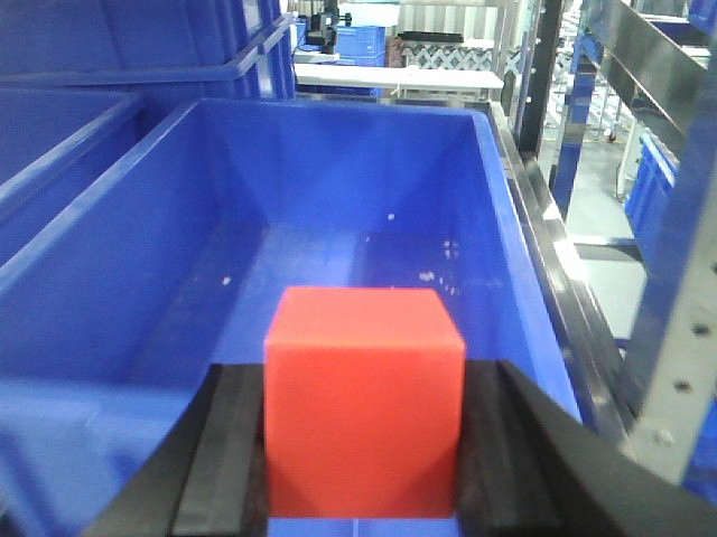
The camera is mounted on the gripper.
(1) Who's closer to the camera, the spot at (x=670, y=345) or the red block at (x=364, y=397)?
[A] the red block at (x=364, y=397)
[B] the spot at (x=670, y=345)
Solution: A
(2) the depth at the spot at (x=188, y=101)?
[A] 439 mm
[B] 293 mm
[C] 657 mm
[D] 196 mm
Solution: C
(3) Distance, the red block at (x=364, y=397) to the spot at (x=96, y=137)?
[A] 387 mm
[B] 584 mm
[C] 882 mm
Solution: B
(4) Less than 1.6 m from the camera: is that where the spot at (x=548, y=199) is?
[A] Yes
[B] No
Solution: A
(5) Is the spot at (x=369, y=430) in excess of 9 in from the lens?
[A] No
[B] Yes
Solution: A
